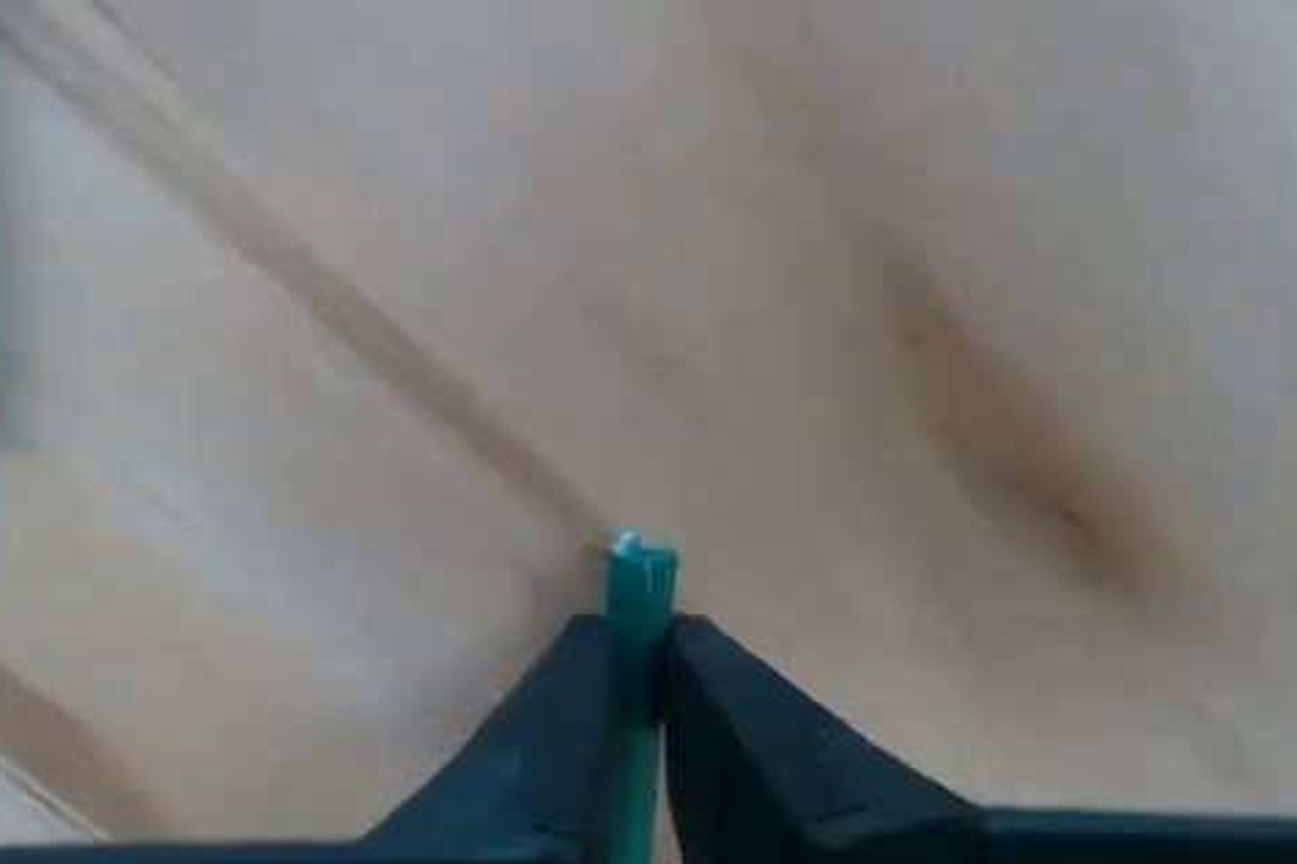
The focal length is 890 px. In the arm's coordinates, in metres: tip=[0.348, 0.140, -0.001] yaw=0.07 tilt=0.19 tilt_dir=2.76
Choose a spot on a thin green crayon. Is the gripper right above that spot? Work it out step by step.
Thin green crayon: at (634, 593)
Where the gripper would land: (631, 625)
Error right in the picture ≈ 0.001 m
Error up in the picture ≈ 0.008 m
Picture right, in the arm's axes = (cos(yaw), sin(yaw)) = (cos(0.07), sin(0.07)) = (0.998, 0.070)
Picture up, in the arm's axes = (-sin(yaw), cos(yaw)) = (-0.070, 0.998)
Move = error right * picture right + error up * picture up = 0.001 * (0.998, 0.070) + 0.008 * (-0.070, 0.998) = (0.000, 0.008) m
Target = tip + move = (0.348, 0.140) + (0.000, 0.008) = (0.348, 0.148) m
Distance to move = sqrt(0.000^2 + 0.008^2) = 0.008 m
Lined up (within 0.02 m)? 0.008 < 0.02, so yes
